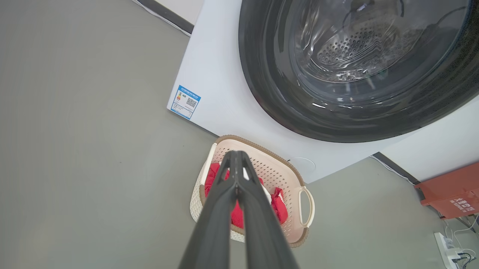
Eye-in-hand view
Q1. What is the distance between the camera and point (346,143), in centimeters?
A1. around 54.7 cm

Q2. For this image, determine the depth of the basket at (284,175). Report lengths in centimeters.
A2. around 58.9 cm

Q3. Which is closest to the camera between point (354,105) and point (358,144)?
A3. point (354,105)

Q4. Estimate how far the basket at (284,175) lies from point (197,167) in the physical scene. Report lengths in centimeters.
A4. around 27.5 cm

